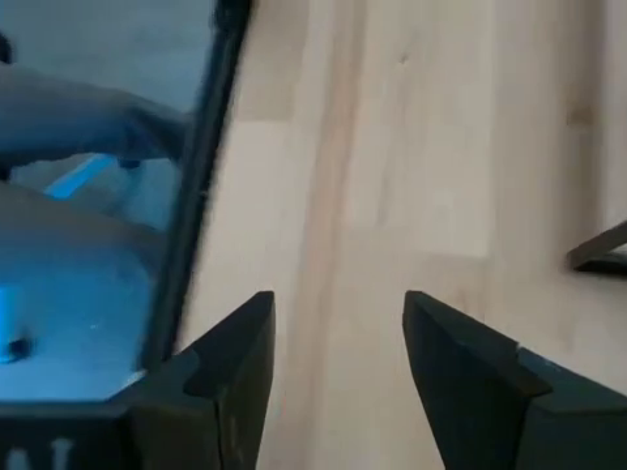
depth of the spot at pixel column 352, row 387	25.8 cm
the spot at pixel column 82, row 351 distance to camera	115.0 cm
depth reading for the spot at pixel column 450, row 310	8.7 cm
